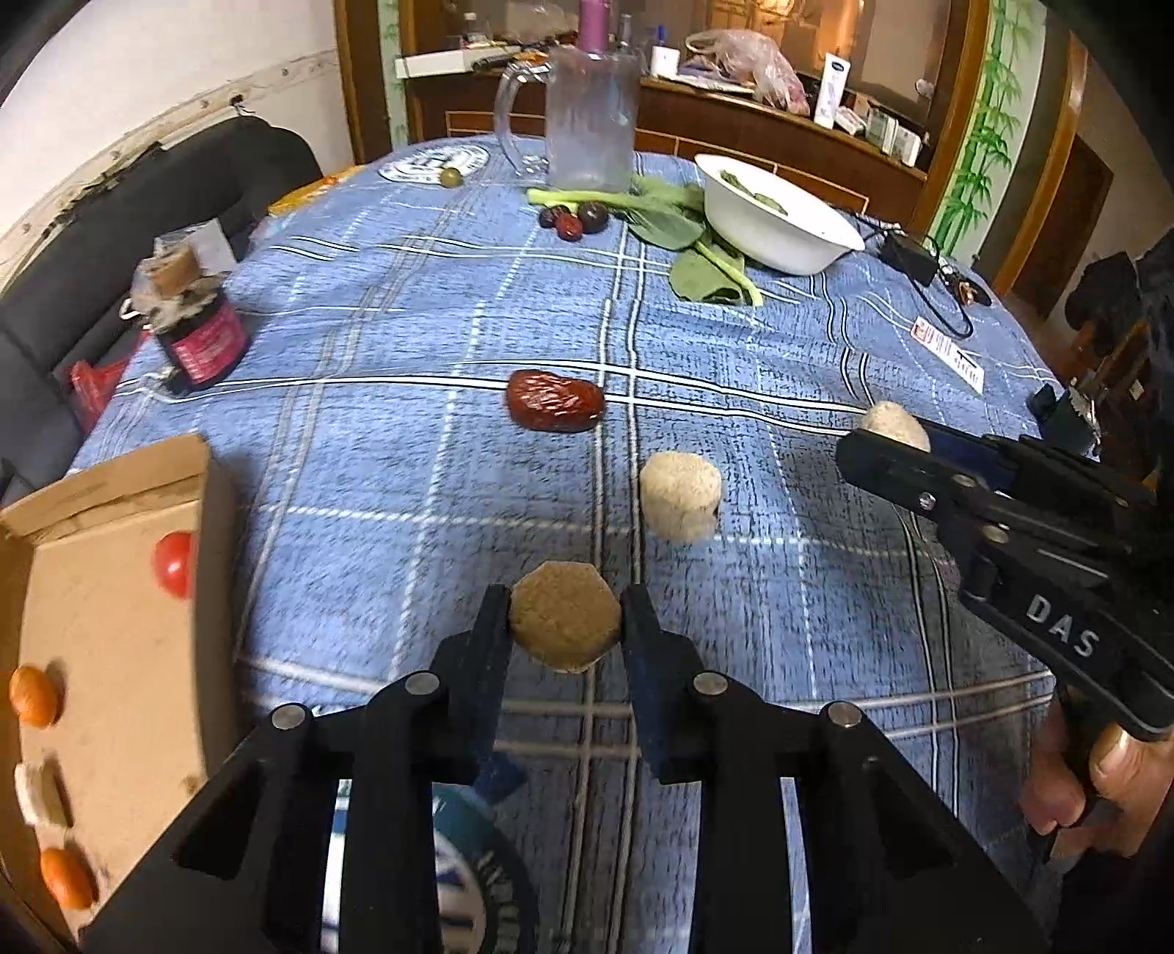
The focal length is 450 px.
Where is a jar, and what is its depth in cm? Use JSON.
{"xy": [194, 323], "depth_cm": 18.5}
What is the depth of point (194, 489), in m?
0.162
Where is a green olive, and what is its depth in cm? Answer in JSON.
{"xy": [450, 176], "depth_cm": 36.7}
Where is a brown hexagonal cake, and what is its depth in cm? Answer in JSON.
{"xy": [563, 624], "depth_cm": 10.6}
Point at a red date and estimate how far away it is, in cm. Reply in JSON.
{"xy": [554, 400], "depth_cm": 18.8}
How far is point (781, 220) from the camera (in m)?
0.244
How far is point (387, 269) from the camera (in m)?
0.275
